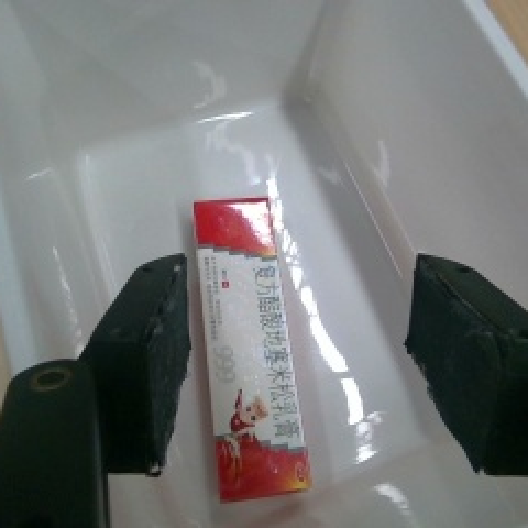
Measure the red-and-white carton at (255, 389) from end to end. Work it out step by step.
Actual size ≈ 14.2 cm
Edge pixels: (236, 199), (266, 495)
Apparent size = √((266 − 236)² + (495 − 199)²) = 298 px
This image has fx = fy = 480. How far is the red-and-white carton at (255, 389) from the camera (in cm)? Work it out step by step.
Distance = focal length × actual size ÷ apparent size = 480 × 14.2 ÷ 298 = 22.9 cm
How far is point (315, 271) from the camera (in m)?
0.267
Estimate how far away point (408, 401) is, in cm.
24.8
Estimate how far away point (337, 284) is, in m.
0.265
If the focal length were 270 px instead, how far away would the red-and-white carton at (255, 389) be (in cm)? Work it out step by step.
Distance = focal length × actual size ÷ apparent size = 270 × 14.2 ÷ 298 = 12.9 cm
